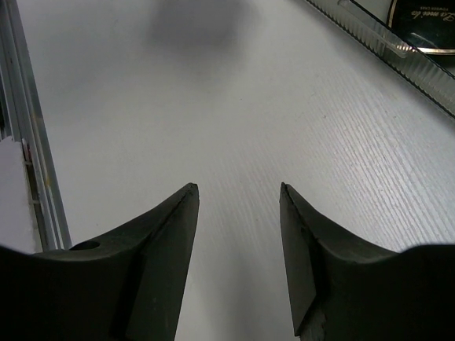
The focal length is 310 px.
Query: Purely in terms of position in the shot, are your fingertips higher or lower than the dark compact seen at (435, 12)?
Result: lower
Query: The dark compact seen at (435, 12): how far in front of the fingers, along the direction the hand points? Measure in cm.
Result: 16.2 cm
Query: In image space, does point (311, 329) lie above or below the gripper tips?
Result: below
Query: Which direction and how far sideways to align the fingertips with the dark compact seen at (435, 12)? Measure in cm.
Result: 15.2 cm right
